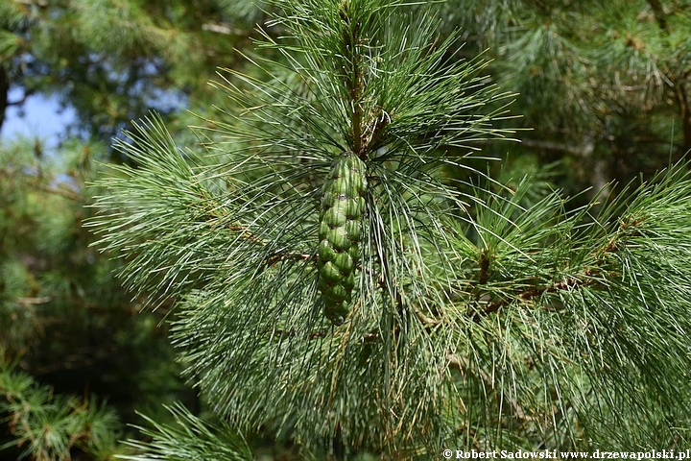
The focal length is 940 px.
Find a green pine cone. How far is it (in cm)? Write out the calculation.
Pixel: (340, 234)
Edges: (334, 323), (347, 152)
Size in the image = sqrt((347 - 334)^2 + (323 - 152)^2) = 171 px
Actual size ≈ 12.7 cm
Distance from the camera = focal length * actual size / size in the image = 940 * 12.7 / 171 = 69.8 cm
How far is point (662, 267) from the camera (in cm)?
74.7
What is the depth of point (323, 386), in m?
0.88
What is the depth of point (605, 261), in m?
0.78
